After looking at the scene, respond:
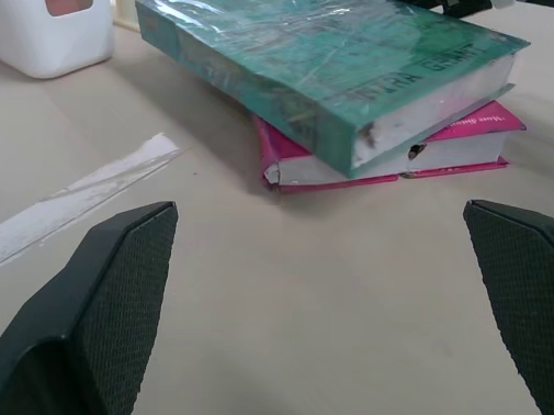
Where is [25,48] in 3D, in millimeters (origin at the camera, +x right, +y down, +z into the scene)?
(-192, -122, 323)

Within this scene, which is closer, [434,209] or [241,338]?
[241,338]

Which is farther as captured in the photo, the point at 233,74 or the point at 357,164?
the point at 233,74

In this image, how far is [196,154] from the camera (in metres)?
0.268

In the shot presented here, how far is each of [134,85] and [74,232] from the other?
166mm

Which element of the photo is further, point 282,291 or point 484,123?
point 484,123

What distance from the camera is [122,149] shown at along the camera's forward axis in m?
0.268

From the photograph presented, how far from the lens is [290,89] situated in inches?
8.70

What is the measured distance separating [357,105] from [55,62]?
9.93 inches

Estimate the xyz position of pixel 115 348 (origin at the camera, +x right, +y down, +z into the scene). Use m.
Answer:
(-0.025, 0.022, 0.069)

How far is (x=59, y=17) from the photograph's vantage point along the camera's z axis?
0.312 meters

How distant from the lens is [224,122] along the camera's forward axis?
299 millimetres

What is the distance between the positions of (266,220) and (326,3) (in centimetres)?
20.3

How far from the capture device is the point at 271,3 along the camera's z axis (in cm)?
33.0

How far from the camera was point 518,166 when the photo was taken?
276 mm

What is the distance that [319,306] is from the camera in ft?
0.613

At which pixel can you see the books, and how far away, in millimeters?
[326, 56], 253 millimeters

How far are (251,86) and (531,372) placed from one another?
0.204 metres
